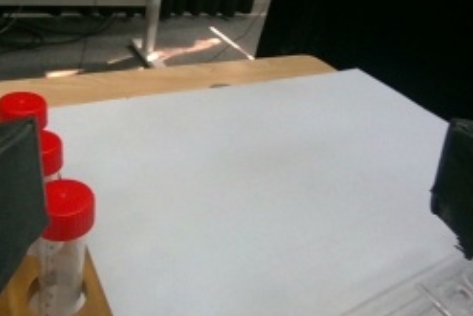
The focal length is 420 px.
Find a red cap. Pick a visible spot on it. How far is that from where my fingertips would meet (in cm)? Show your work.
Where the fingertips would meet: pixel (234, 146), depth: about 11.4 cm
Red cap: pixel (71, 200), depth: about 14.1 cm
Forward = object depth - fingertip depth = 14.1 - 11.4 = 2.7 cm
Right of the fingertips: about -5.3 cm
Down from the fingertips: about 2.0 cm
Total distance = sqrt(forward^2 + right^2 + down^2) = sqrt(2.7^2 + (-5.3)^2 + 2.0^2) = 6.3 cm
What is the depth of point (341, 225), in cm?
35.3
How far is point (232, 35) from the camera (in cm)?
243.4
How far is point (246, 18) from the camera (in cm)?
275.3
